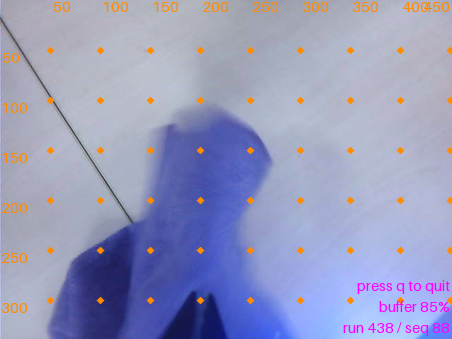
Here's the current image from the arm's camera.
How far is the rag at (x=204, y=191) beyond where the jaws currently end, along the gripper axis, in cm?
approximately 17.2 cm
